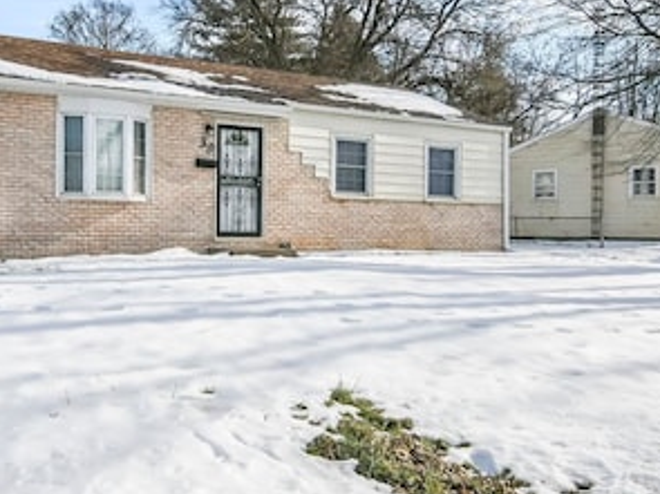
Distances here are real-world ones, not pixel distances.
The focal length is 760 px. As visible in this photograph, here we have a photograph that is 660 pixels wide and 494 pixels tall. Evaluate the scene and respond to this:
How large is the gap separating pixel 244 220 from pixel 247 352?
8311 mm

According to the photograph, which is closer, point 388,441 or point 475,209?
point 388,441

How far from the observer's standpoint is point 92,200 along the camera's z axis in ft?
37.0

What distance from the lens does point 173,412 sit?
12.2ft

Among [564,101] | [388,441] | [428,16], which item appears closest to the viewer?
[388,441]

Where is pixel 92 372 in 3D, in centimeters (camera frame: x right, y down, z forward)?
(-135, 71, 423)

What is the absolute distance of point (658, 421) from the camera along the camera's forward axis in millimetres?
4216

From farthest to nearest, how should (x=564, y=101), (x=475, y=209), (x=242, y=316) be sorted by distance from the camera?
(x=564, y=101) → (x=475, y=209) → (x=242, y=316)

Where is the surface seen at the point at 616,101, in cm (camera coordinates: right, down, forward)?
(774, -401, 2161)

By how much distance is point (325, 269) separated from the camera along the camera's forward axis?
376 inches

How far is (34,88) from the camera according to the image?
10646 mm

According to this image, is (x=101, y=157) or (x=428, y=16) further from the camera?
(x=428, y=16)

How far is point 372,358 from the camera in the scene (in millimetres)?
5056

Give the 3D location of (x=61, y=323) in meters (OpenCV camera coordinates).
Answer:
(-1.95, 0.55, 5.38)

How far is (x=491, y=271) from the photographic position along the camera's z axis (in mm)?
10571

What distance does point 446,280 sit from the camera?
8.99m

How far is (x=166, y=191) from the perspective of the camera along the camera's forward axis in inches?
474

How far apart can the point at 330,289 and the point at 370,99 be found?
8.85 meters

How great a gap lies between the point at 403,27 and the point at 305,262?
64.2 ft

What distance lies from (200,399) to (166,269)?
534 cm

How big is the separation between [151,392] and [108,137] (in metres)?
8.25

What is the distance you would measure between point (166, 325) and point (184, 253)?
6243 millimetres

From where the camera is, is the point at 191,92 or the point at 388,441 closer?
the point at 388,441
